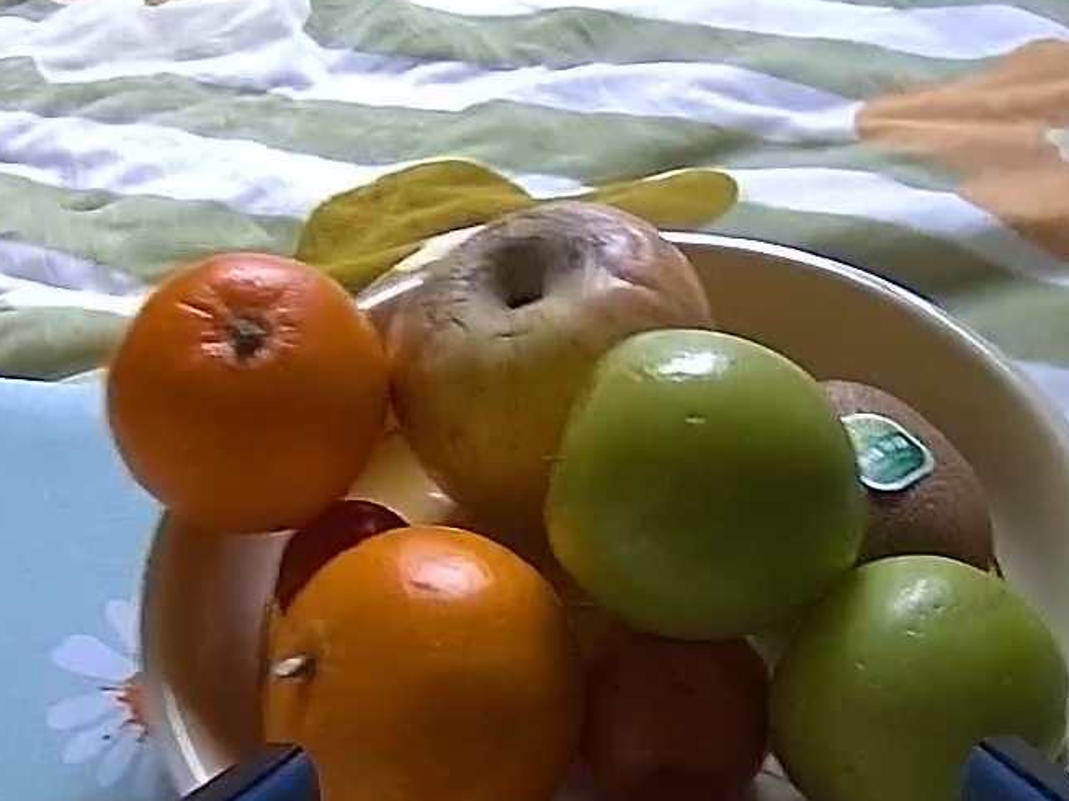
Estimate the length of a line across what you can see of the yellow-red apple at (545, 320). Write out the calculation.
True span ≈ 6.9 cm
Endpoints: (433, 480), (622, 213)
Span in the image = √((622 − 433)² + (480 − 213)²) = 327 px
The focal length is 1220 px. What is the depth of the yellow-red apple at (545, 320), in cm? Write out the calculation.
Depth = focal length × true span ÷ span in the image = 1220 × 6.9 ÷ 327 = 25.7 cm
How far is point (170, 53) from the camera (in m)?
0.859
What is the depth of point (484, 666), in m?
0.195
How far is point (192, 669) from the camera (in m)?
0.228
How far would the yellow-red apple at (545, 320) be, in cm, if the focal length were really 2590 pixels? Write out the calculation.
Depth = focal length × true span ÷ span in the image = 2590 × 6.9 ÷ 327 = 54.7 cm
